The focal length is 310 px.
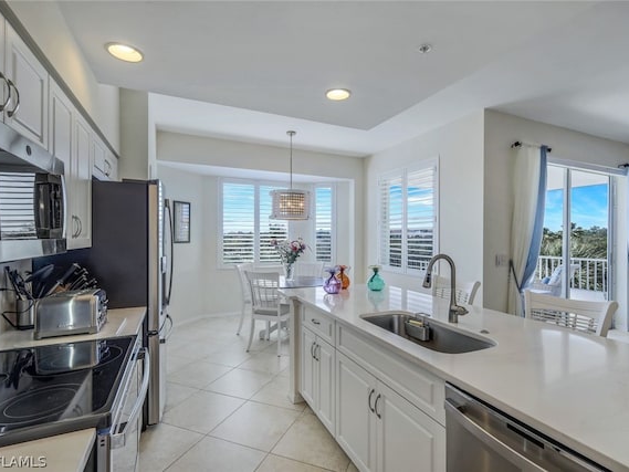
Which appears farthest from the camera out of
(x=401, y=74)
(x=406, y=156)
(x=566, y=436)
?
(x=406, y=156)

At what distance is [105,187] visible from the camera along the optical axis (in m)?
2.21

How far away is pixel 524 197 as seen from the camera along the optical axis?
3.57 meters

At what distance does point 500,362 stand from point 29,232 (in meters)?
1.78

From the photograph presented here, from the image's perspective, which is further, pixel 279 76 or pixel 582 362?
pixel 279 76

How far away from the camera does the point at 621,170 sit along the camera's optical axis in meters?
4.59

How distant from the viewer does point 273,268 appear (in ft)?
18.4

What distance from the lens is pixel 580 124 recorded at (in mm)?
3858

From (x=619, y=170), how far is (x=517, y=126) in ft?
7.91

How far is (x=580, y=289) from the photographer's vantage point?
17.4 ft

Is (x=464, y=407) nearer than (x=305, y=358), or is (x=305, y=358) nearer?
(x=464, y=407)

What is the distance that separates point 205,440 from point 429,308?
71.5 inches

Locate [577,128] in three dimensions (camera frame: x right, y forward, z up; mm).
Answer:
(3487, 4022, 1420)

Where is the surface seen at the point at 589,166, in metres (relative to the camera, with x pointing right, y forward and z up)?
(3.88, 4.27, 0.98)

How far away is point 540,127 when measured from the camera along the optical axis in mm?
3808

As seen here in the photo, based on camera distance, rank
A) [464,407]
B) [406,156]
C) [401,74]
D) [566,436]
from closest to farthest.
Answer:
[566,436]
[464,407]
[401,74]
[406,156]

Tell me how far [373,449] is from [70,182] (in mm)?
2109

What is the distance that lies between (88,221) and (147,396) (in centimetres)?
134

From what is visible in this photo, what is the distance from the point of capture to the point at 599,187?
4958 millimetres

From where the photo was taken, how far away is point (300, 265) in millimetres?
5515

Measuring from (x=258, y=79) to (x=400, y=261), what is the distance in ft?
11.6

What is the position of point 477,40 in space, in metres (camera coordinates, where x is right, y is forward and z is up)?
(0.85, 1.61, 1.03)

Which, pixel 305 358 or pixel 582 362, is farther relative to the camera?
pixel 305 358
